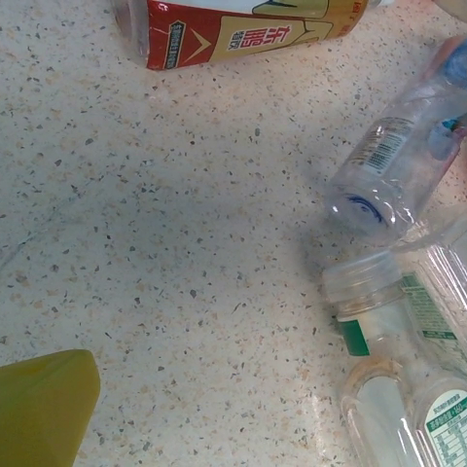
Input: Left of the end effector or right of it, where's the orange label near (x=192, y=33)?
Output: left
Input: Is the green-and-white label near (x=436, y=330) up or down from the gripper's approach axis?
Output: down
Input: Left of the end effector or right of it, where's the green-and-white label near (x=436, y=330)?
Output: right
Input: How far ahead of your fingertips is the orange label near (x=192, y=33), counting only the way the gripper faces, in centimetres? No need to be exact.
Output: 14 centimetres
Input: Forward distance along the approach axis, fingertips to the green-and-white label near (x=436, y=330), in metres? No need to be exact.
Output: 0.10 metres
